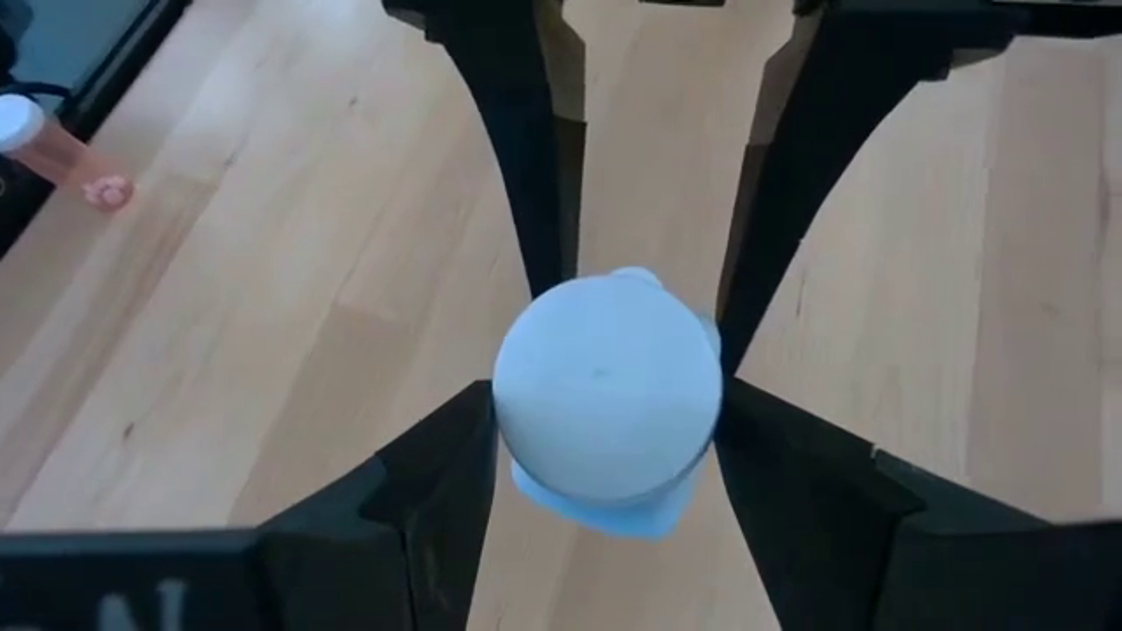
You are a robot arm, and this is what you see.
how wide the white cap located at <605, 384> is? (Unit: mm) It's about 38 mm across.
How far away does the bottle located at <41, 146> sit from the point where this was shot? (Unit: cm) It's 25.8 cm away.
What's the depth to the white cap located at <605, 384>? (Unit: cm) Estimated at 9.3 cm.
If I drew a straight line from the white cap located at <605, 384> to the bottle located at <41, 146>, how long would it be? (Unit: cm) Estimated: 30.9 cm.
